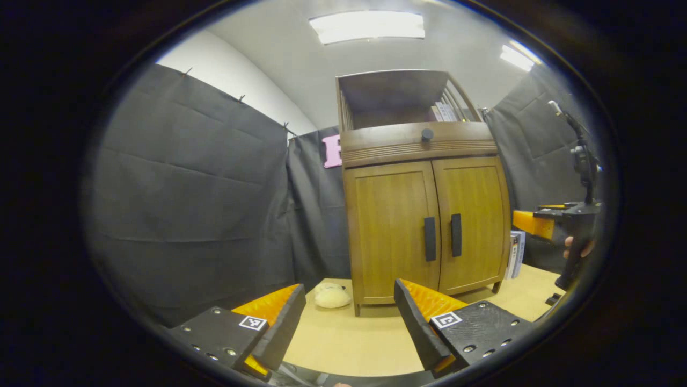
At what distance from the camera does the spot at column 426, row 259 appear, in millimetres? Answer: 297
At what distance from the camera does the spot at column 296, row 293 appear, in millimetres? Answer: 110
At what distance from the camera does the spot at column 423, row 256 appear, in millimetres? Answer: 308
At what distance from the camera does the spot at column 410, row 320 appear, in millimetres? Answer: 76
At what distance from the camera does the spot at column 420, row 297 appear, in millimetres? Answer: 92
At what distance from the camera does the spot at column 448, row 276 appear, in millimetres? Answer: 280
